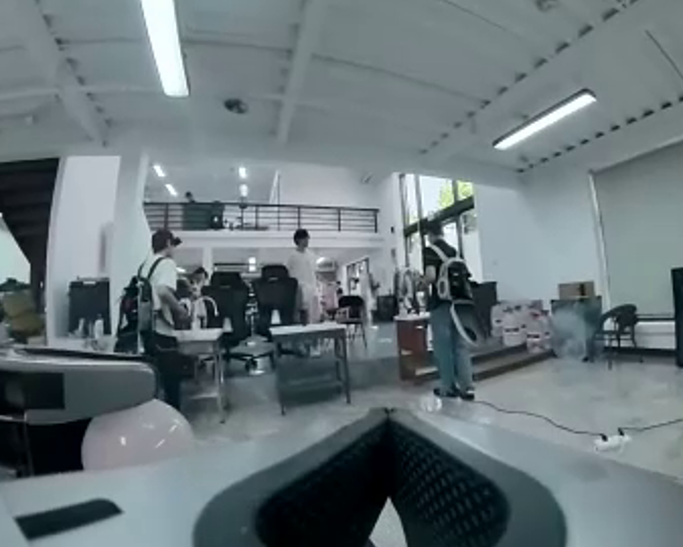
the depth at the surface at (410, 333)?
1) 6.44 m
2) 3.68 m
2
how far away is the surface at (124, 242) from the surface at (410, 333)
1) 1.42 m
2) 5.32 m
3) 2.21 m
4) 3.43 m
4
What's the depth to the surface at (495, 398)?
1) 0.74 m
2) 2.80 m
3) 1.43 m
2
